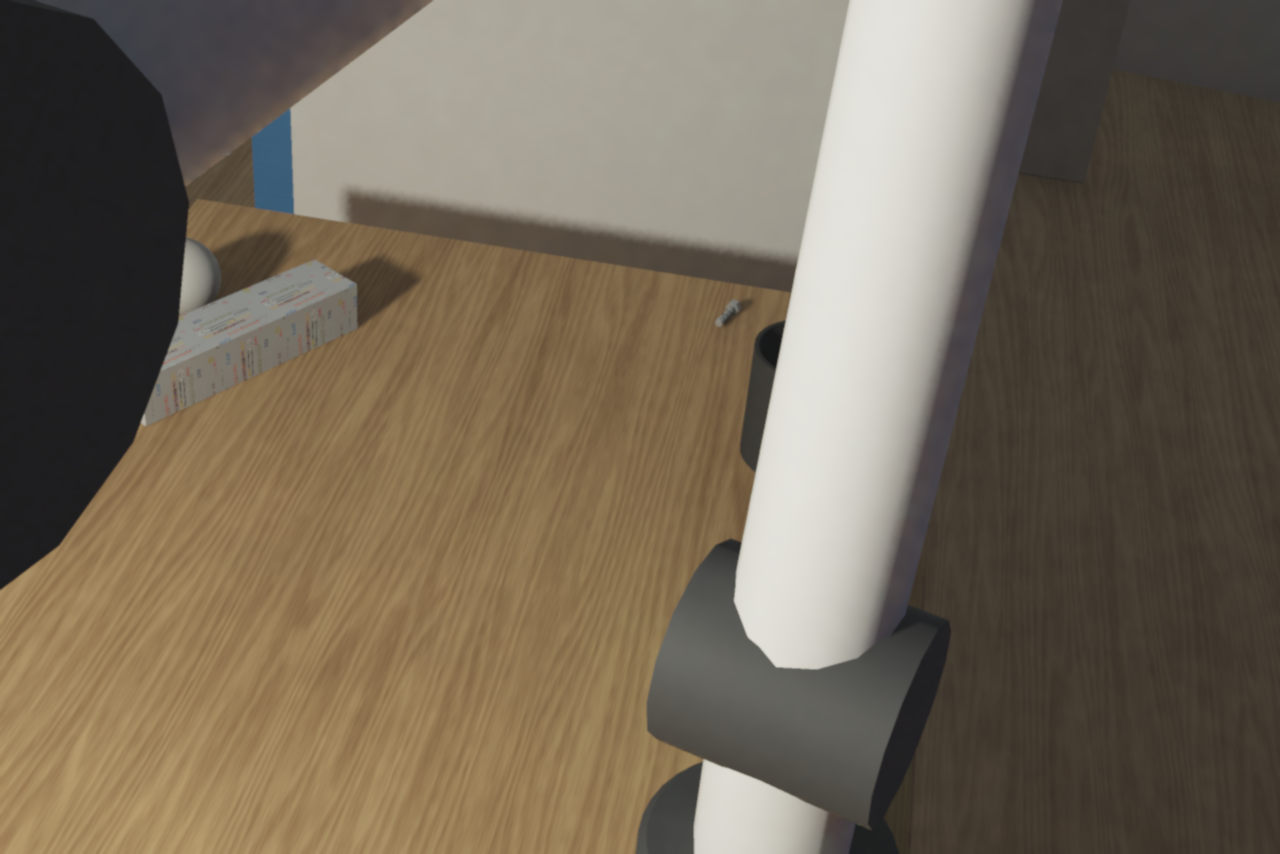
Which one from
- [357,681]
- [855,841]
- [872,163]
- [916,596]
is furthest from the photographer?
[916,596]

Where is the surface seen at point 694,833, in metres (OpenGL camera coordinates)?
(0.027, -0.199, -0.865)

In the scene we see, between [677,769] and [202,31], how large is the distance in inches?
27.67

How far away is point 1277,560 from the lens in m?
2.156

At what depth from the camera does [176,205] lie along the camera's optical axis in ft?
0.973

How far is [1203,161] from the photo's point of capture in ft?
10.056

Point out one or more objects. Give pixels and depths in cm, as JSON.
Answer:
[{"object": "bolt", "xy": [729, 311], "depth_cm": 132.5}]

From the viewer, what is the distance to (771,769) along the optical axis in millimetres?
770

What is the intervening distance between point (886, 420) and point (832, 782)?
166 mm

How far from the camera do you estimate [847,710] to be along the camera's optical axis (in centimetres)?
74.5

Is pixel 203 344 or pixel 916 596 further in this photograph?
pixel 203 344

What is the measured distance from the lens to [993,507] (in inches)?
86.48

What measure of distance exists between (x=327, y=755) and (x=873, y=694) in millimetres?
332

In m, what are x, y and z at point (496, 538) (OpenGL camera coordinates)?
(-0.089, -0.069, -1.095)

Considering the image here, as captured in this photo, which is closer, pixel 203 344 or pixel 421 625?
pixel 421 625

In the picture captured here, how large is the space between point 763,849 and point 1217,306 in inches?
80.56

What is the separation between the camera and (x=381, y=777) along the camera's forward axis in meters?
0.926

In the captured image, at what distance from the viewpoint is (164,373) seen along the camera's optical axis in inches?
45.27
